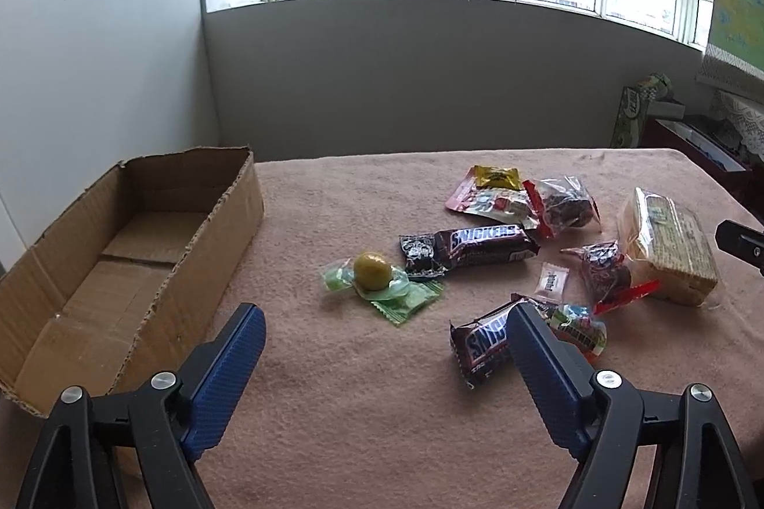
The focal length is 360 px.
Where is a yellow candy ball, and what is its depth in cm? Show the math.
Location: (372, 269)
Edges: (365, 252), (378, 291)
Size in the image = √((378 − 365)² + (291 − 252)²) = 41 px
Physical size ≈ 2.8 cm
Depth = focal length × physical size / size in the image = 360 × 2.8 / 41 = 24.6 cm
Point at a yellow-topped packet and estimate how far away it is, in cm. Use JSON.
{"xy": [494, 180], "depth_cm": 34.3}
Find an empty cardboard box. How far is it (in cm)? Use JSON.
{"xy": [121, 264], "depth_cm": 24.7}
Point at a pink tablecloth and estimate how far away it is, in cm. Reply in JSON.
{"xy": [369, 433], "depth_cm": 15.4}
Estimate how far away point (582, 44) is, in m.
0.759
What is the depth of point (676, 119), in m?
0.775
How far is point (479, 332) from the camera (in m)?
0.184
